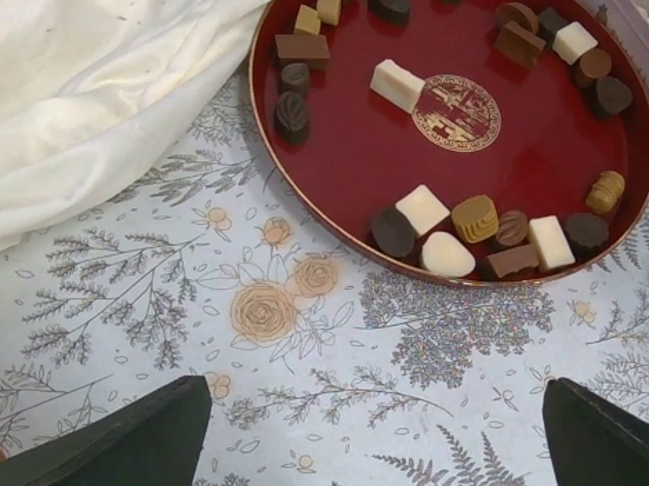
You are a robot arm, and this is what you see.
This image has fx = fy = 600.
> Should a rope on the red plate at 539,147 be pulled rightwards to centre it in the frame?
No.
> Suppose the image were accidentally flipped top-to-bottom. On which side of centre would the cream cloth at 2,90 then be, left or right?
Left.
